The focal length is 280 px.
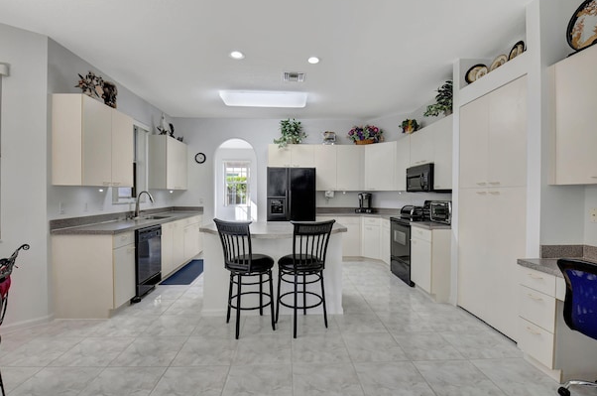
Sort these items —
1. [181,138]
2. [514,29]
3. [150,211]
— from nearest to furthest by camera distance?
1. [514,29]
2. [150,211]
3. [181,138]

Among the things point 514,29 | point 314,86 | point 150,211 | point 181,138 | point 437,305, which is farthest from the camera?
point 181,138

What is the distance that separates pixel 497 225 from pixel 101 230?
3754mm

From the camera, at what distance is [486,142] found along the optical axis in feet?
8.71

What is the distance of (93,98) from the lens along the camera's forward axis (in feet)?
9.65

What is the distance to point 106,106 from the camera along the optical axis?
3064 millimetres

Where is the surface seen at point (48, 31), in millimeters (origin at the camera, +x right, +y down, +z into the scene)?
(-2283, -1521, 2588)

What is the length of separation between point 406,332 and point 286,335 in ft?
3.56

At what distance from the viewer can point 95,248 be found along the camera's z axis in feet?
9.20

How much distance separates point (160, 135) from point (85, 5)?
8.54 ft

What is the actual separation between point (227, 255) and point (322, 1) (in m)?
2.24

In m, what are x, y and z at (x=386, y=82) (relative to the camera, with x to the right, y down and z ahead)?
(1.17, -1.54, 3.74)

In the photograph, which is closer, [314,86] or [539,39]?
[539,39]

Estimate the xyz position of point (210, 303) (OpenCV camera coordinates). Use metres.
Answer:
(-0.90, 1.08, 2.91)

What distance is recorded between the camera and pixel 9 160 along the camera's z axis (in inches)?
101

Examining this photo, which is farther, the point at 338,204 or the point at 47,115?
the point at 338,204

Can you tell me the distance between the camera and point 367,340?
2413mm

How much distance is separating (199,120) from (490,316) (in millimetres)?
5446

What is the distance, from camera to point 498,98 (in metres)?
2.51

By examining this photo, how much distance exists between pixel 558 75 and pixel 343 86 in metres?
2.34

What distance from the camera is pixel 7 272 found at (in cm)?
159

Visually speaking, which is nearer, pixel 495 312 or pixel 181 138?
pixel 495 312

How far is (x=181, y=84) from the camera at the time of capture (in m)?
3.82
